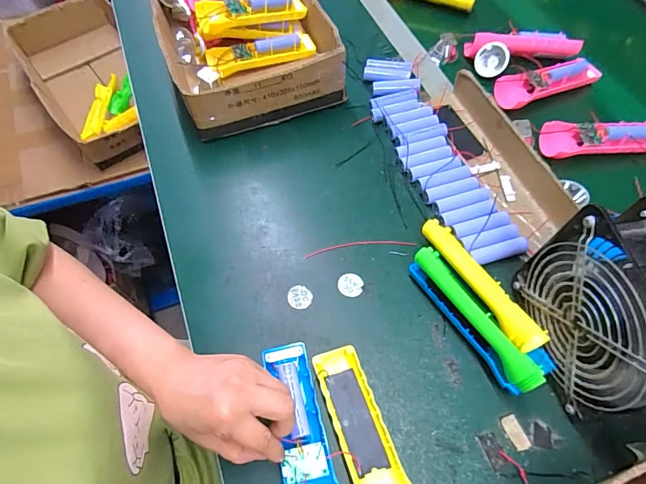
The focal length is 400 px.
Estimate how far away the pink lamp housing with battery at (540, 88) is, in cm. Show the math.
Edges: (493, 97), (601, 72)
Physical size ~ 15.4 cm
Apparent size = sqrt((601 - 493)**2 + (97 - 72)**2) = 111 px
Distance = focal length * physical size / apparent size = 400 * 15.4 / 111 = 55.5 cm
